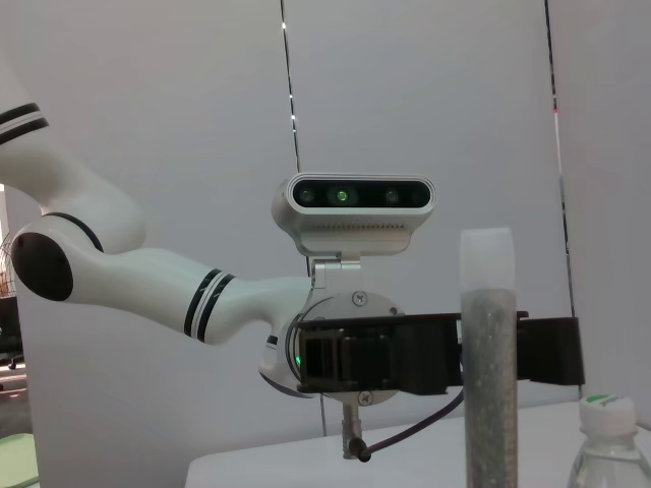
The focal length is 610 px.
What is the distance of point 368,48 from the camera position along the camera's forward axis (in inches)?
35.03

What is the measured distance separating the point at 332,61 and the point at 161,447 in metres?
0.598

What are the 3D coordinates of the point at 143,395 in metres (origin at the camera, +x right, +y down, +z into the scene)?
(-0.263, 0.210, 0.866)

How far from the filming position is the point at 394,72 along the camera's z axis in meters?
0.897

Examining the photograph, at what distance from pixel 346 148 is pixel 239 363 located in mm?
346

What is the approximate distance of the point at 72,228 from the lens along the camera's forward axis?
46.1cm

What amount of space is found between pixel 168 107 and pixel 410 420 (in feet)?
1.895

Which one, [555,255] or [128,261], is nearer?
[128,261]

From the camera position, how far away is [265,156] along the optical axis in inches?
34.69

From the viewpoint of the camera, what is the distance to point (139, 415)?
866mm

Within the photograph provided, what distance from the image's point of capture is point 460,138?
91.7 centimetres

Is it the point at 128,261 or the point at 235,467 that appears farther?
the point at 235,467

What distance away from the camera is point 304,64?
0.879 meters

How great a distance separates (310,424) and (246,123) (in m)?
0.447

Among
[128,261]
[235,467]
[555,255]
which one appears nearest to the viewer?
[128,261]

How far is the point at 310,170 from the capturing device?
889 millimetres

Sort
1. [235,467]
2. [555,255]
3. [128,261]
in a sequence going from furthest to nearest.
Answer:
[555,255] → [235,467] → [128,261]

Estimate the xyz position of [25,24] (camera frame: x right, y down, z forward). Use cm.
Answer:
(-40.7, -29.4, 82.7)

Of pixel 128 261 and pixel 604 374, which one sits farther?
pixel 604 374

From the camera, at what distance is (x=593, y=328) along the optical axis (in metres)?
0.915

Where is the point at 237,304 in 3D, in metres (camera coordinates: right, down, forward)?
(-0.074, 0.046, 0.479)

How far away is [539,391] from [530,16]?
568 millimetres

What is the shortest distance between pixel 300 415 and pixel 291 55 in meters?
0.520
